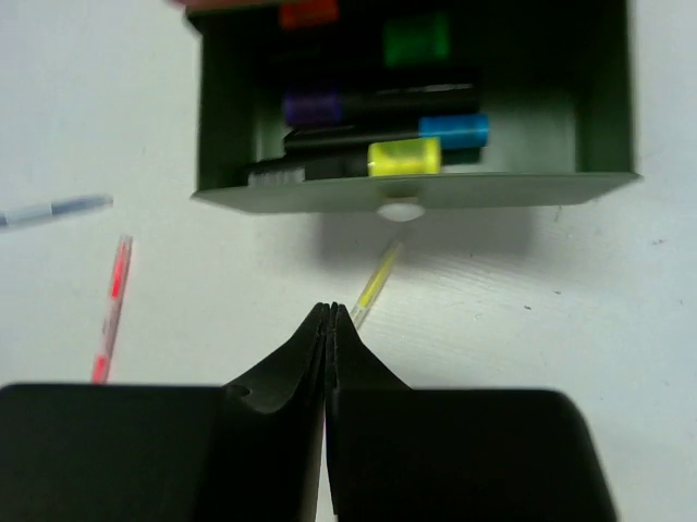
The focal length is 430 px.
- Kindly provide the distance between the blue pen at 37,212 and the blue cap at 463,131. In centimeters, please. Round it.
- 37 cm
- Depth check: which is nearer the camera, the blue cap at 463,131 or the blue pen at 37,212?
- The blue cap
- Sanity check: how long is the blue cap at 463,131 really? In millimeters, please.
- 32 mm
